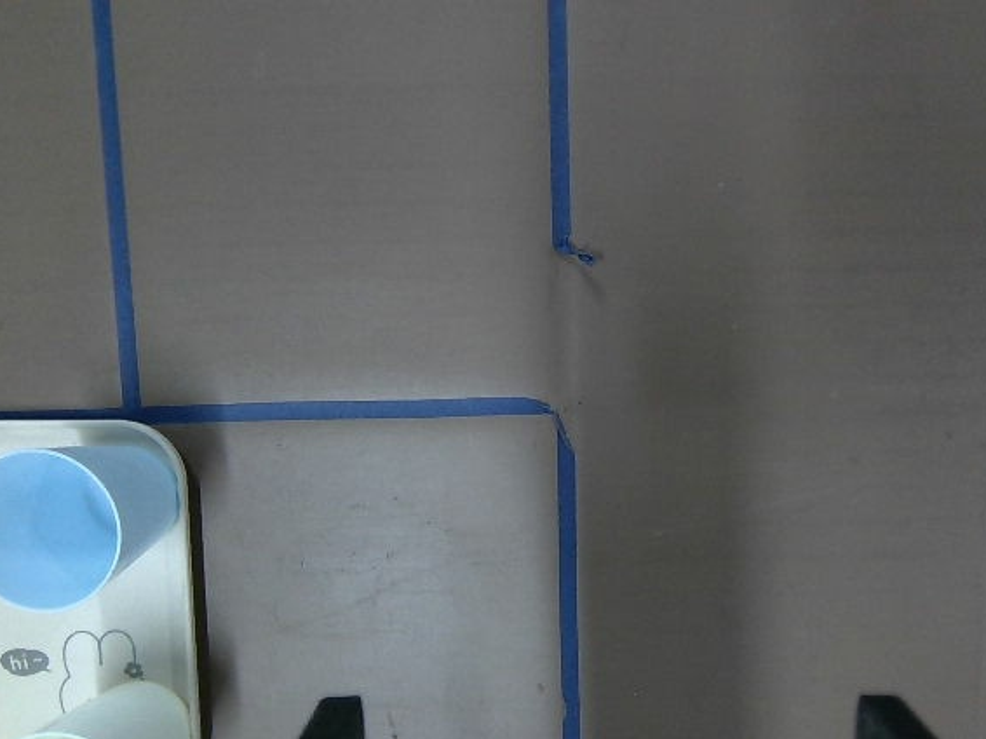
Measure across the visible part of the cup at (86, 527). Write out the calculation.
Actual span ≈ 7.3 cm
Endpoints: (86, 447), (86, 598)
Apparent span = 598 - 447 = 151 px
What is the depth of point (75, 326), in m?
0.444
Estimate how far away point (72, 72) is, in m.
0.428
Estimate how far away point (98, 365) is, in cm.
44.6
